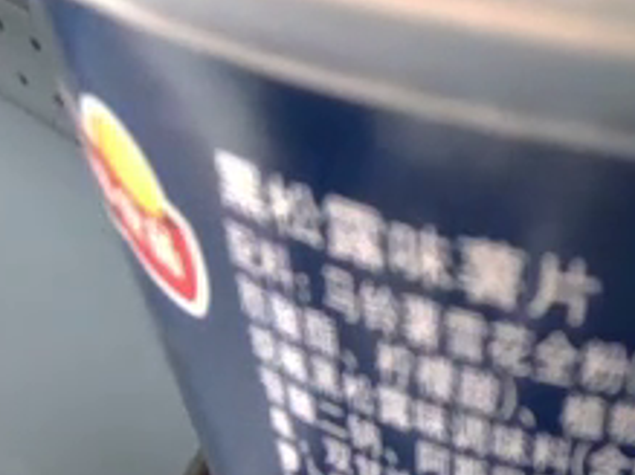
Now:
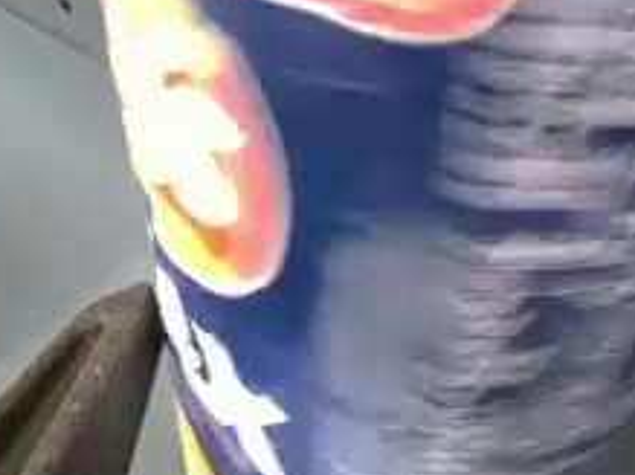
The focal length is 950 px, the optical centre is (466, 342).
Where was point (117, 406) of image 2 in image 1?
on the gripper
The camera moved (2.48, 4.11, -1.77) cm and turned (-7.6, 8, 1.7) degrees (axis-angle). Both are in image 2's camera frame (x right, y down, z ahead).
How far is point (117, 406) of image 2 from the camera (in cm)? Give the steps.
Same point in image 1: it moves with the camera, so can't triangulate
Estimated depth ≈ 10.5 cm
